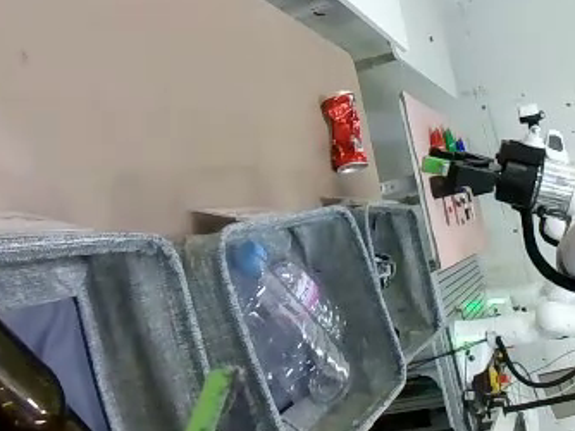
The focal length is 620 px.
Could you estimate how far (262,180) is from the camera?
75.1 cm

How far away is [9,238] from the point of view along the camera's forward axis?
31.2 centimetres

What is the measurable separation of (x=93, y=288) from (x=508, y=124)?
3492mm

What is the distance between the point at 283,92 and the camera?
85.4cm

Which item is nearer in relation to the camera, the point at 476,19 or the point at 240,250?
the point at 240,250

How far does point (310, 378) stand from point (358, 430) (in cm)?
13.8

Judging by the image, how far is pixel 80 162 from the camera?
1.567 ft

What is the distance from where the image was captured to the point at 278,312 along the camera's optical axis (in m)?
0.65

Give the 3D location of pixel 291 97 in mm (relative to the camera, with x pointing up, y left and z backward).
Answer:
(168, -4, -883)

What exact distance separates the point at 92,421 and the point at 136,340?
6.8 cm

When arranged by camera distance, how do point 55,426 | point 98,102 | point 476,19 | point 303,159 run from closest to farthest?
point 55,426
point 98,102
point 303,159
point 476,19

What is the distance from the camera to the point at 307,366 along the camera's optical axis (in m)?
0.70

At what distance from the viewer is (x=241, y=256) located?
1.962ft

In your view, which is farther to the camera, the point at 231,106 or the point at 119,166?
the point at 231,106

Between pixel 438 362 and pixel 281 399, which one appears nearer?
pixel 281 399

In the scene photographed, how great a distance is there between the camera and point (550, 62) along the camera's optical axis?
3.42 metres

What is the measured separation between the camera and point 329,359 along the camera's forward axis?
2.377 feet

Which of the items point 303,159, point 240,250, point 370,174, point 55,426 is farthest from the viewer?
point 370,174

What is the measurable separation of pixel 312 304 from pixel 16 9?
414mm

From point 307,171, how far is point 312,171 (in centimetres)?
1.8

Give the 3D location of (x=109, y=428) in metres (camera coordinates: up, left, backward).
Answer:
(-0.154, 0.134, -0.430)

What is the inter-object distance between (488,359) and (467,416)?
1.258 feet

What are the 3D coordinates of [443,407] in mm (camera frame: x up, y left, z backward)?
(-709, -554, -2165)
